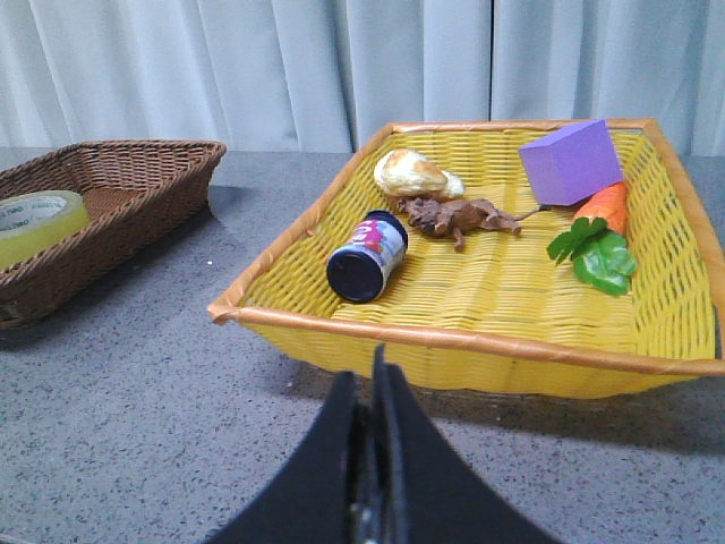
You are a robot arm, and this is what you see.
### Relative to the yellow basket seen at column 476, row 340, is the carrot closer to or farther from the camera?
farther

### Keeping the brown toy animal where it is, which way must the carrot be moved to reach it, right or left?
left

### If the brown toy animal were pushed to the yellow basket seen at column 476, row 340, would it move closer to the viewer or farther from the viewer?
closer

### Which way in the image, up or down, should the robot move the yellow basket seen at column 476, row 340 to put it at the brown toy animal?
up

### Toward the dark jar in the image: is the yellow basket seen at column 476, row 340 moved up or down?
up

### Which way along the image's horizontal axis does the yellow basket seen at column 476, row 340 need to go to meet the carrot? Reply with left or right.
right

